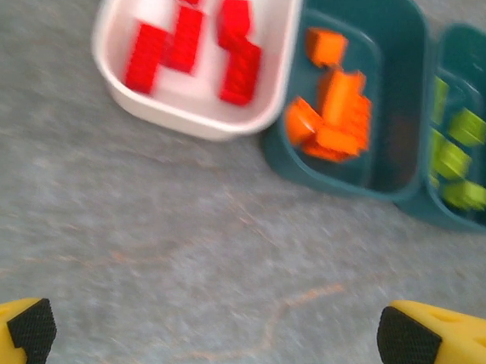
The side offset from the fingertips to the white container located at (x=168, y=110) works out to four centimetres left.
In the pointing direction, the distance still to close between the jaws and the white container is twenty centimetres.
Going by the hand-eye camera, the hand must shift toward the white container up.
